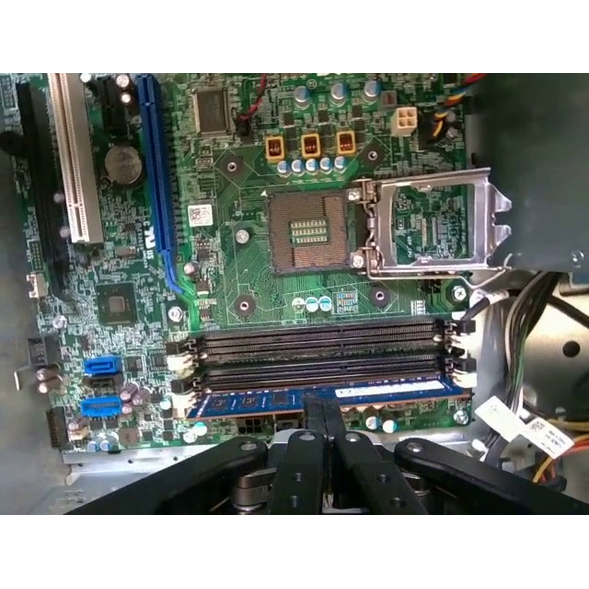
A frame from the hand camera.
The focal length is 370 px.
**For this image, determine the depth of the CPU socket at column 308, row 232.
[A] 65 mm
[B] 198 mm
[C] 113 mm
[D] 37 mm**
[B]

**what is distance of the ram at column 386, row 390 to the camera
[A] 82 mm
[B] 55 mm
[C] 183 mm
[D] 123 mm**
[C]

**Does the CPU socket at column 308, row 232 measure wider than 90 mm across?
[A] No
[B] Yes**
[A]

